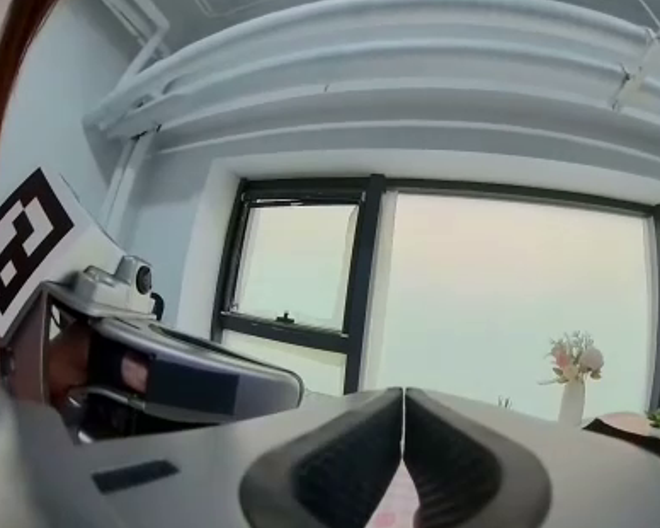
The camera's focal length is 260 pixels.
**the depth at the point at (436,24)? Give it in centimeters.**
roughly 62.2 cm

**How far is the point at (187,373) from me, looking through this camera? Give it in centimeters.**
roughly 10.3 cm

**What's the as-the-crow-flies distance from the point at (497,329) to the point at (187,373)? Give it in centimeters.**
roughly 131.5 cm

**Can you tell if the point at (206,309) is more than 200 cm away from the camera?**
no

